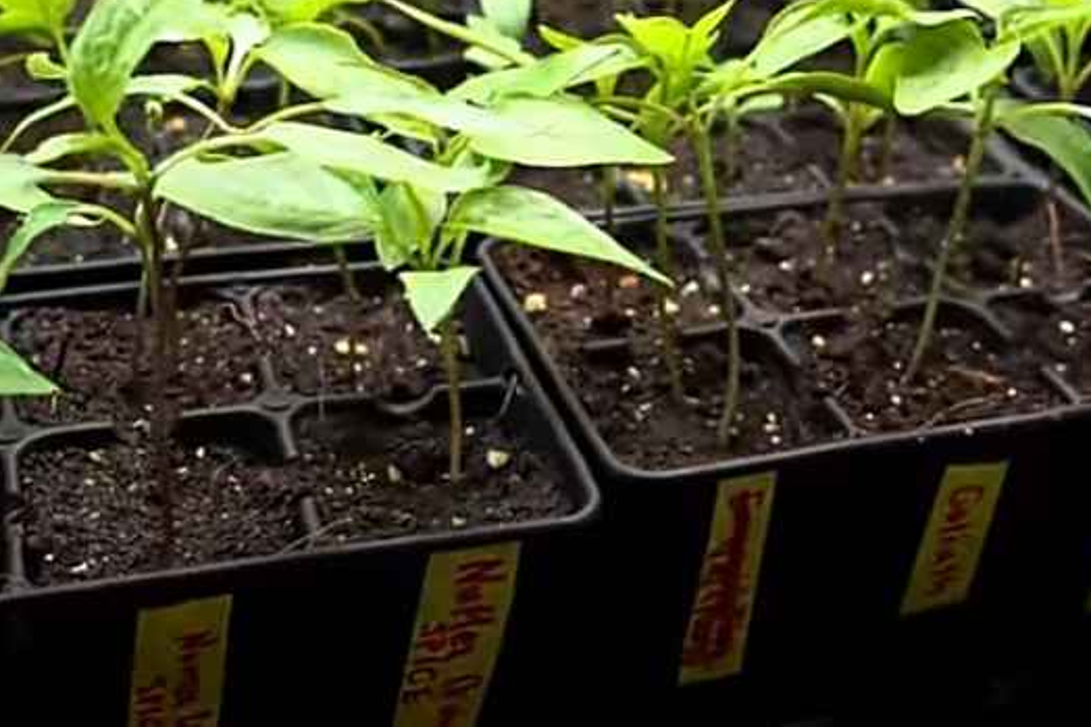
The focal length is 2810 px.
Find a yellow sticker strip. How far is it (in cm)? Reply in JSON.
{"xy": [727, 580], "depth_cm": 59.9}
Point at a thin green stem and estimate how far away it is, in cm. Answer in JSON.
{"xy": [721, 280], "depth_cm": 62.1}
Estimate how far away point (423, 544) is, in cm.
55.4
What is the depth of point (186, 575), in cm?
54.3
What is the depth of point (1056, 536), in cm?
63.1
